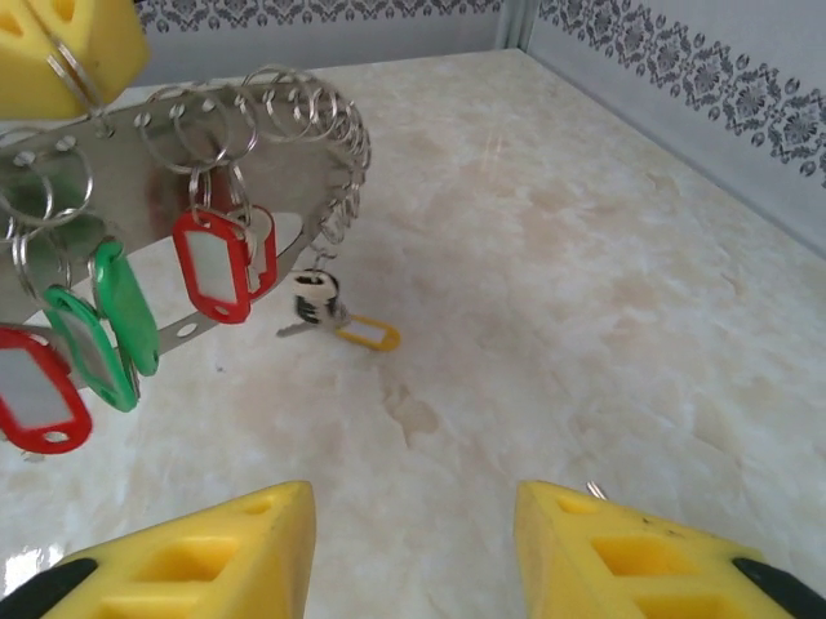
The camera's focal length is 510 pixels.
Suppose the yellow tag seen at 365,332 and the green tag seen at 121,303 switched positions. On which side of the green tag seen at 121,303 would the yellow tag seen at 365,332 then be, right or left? Left
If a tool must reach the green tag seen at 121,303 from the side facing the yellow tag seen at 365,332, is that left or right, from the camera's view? Right
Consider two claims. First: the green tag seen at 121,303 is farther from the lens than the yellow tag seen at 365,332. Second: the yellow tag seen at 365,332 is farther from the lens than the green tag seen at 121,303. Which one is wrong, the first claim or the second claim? The first claim
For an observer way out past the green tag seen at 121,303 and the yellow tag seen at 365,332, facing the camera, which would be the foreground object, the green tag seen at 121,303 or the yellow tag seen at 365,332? The yellow tag
